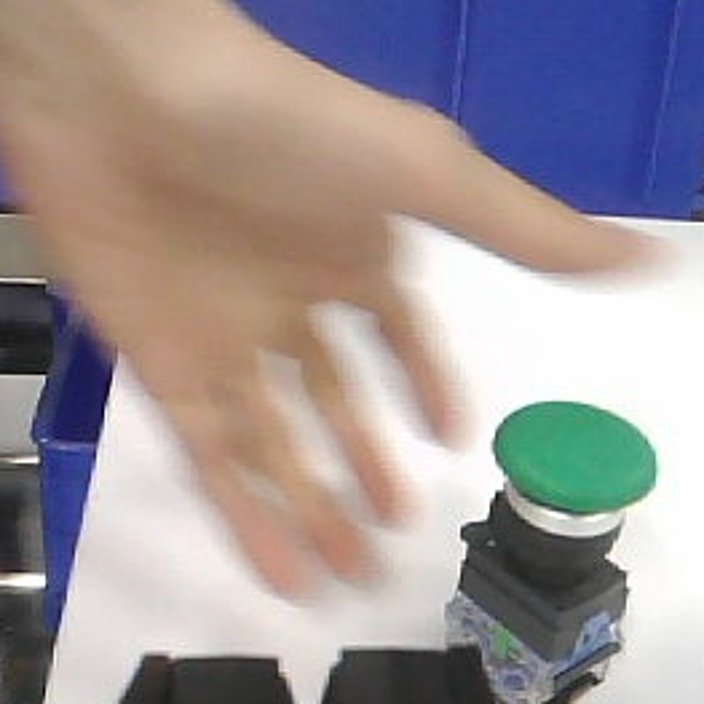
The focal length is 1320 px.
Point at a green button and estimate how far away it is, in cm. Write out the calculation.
Pixel: (579, 459)
Endpoints: (496, 457), (654, 457)
Size in the image = 654 - 496 = 158 px
Real size ~ 3.5 cm
Depth = focal length * real size / size in the image = 1320 * 3.5 / 158 = 29.2 cm
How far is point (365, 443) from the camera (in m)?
0.345
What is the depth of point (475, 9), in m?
0.604
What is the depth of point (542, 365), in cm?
45.7
